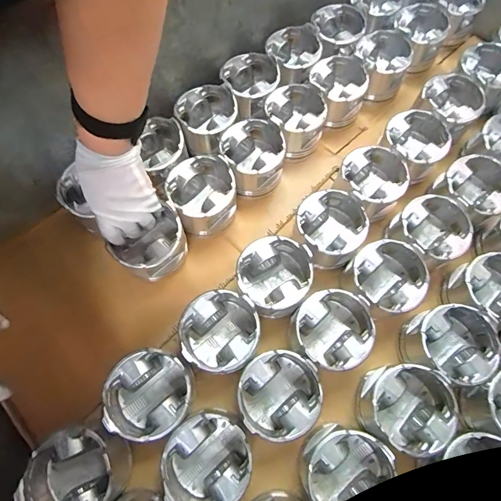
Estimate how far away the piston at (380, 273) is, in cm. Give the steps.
Endpoints: (360, 250), (420, 304)
Actual span ≈ 11.3 cm
Span in the image = sqrt((420 - 360)^2 + (304 - 250)^2) = 81 px
Focal length ≈ 360 px
Distance = focal length * actual span / span in the image = 360 * 11.3 / 81 = 50.2 cm
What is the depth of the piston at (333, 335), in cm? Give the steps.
Endpoints: (291, 329), (375, 329)
Actual span ≈ 11.4 cm
Span in the image = 375 - 291 = 84 px
Distance = focal length * actual span / span in the image = 360 * 11.4 / 84 = 48.9 cm
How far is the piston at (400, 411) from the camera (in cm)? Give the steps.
Endpoints: (355, 411), (459, 411)
Actual span ≈ 13.3 cm
Span in the image = 459 - 355 = 104 px
Distance = focal length * actual span / span in the image = 360 * 13.3 / 104 = 46.0 cm
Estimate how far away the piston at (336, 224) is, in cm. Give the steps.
Endpoints: (331, 189), (331, 269)
Actual span ≈ 11.8 cm
Span in the image = 269 - 189 = 80 px
Distance = focal length * actual span / span in the image = 360 * 11.8 / 80 = 53.1 cm
